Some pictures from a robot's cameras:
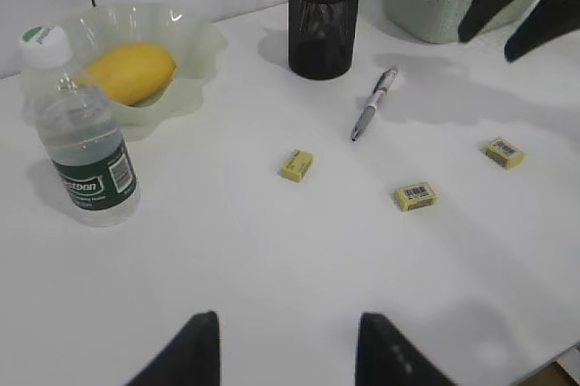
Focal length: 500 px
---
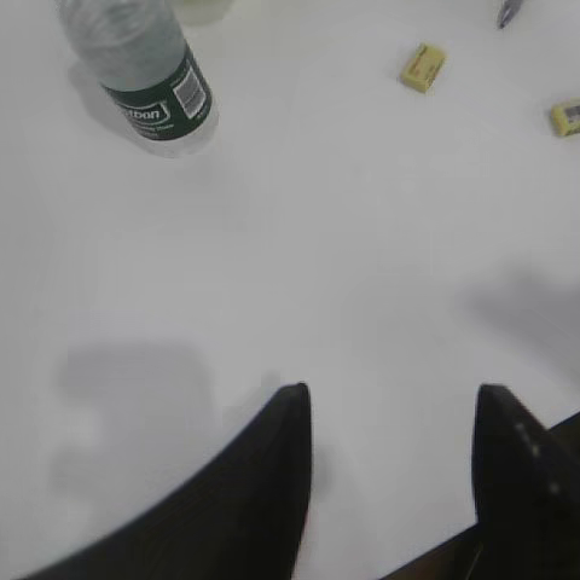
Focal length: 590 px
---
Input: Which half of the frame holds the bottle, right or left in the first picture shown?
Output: Left
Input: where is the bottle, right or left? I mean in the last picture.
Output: Left
